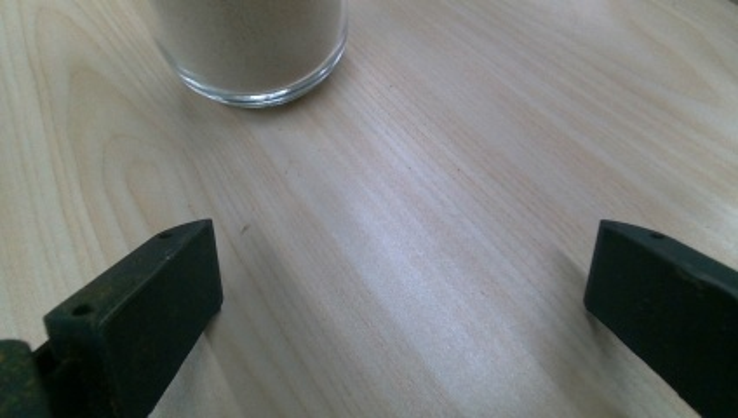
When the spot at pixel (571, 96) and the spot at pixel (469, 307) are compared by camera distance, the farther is the spot at pixel (571, 96).
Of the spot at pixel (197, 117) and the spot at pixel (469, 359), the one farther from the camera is the spot at pixel (197, 117).
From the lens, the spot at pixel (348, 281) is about 77 mm away.
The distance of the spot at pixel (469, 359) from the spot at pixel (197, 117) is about 84 mm.
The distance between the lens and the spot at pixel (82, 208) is 84 mm.
